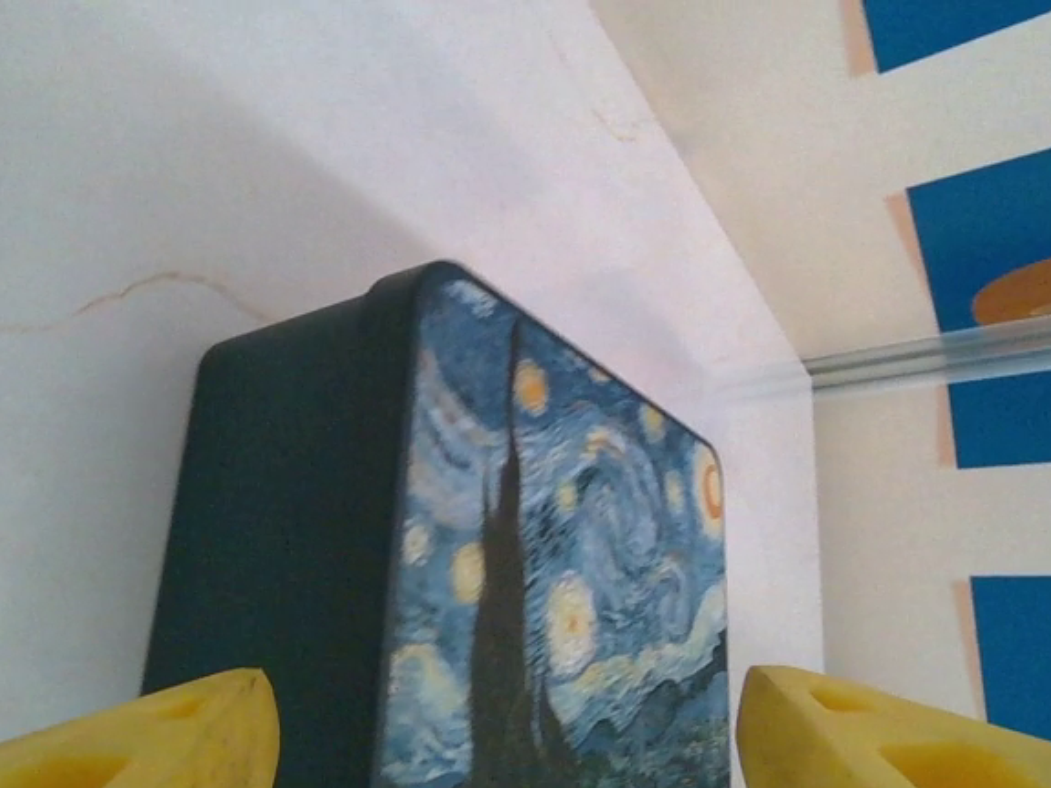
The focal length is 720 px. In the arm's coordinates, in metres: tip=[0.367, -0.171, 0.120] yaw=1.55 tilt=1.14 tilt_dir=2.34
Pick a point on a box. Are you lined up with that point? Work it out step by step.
Box: pixel (523, 476)
Going straight down, the gripper lands at: (88, 677)
Error right in the image: about 0.058 m
Error up in the image: about 0.044 m
Image right, in the arm's axes = (cos(yaw), sin(yaw)) = (cos(1.55), sin(1.55)) = (0.021, 1.000)
Image up, in the arm's axes = (-sin(yaw), cos(yaw)) = (-1.000, 0.021)
Move = error right * image right + error up * image up = 0.058 * (0.021, 1.000) + 0.044 * (-1.000, 0.021) = (-0.043, 0.059) m
Goal = tip + move = (0.367, -0.171) + (-0.043, 0.059) = (0.324, -0.112) m
Distance to move = sqrt((-0.043)^2 + 0.059^2) = 0.073 m
Lined up (within 0.02 m)? 0.073 >= 0.02, so no
